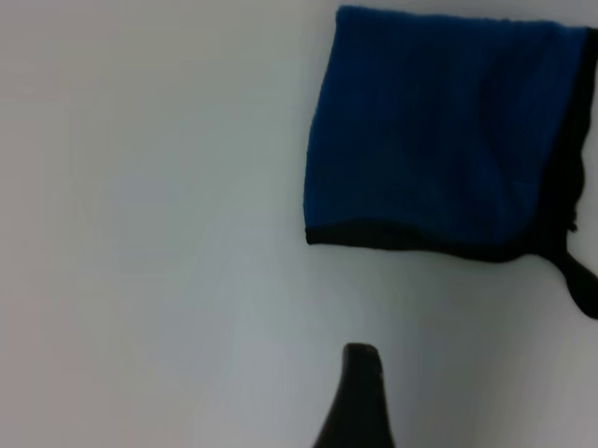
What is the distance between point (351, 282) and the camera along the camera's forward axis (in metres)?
0.291

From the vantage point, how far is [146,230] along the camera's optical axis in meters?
0.292

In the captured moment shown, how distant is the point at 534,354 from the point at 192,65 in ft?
0.741

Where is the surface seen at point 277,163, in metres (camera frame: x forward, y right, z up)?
(0.286, -0.008, 0.033)

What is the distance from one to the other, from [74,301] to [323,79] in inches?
6.73

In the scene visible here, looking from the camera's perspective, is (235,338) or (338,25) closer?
(338,25)

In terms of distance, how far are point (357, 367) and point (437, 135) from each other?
183 mm

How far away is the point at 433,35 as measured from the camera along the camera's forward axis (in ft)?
0.873

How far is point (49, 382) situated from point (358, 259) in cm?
17.5

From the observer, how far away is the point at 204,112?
284 mm

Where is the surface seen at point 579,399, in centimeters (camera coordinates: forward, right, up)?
(29.4, 14.7, -8.8)

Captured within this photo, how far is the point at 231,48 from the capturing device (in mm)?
281

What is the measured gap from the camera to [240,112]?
28.4 cm

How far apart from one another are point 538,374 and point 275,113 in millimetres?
189

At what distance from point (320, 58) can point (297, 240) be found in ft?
0.298

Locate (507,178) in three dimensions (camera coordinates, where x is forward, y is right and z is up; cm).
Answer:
(27.2, 10.2, 2.4)

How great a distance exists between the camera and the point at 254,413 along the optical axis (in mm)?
301

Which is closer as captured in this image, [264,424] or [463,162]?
[463,162]

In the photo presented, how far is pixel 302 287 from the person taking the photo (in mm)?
293

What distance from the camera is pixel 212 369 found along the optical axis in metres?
0.299

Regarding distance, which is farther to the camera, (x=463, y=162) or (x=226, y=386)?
(x=226, y=386)
